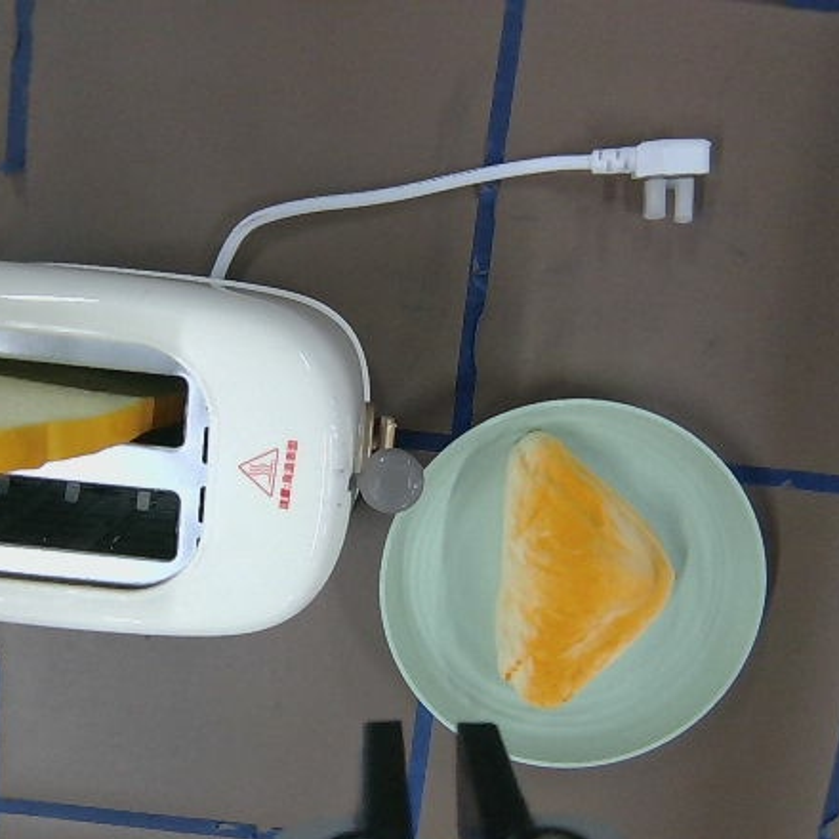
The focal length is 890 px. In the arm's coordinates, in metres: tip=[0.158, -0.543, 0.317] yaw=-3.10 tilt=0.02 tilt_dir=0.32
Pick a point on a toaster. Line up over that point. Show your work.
Toaster: at (203, 525)
Going straight down, the gripper lands at: (399, 496)
Offset right in the picture: about -0.072 m
Offset up in the picture: about 0.016 m (measured in the arm's xy plane; from this camera angle, the point appears below the landing spot)
Picture right, in the arm's axes = (cos(yaw), sin(yaw)) = (cos(-3.10), sin(-3.10)) = (-0.999, -0.042)
Picture up, in the arm's axes = (-sin(yaw), cos(yaw)) = (0.042, -0.999)
Move = offset right * picture right + offset up * picture up = -0.072 * (-0.999, -0.042) + 0.016 * (0.042, -0.999) = (0.073, -0.013) m
Target = tip + move = (0.158, -0.543) + (0.073, -0.013) = (0.231, -0.556) m
Distance to move = sqrt(0.073^2 + (-0.013)^2) = 0.074 m
Lined up already (within 0.02 m)? 0.074 >= 0.02, so no
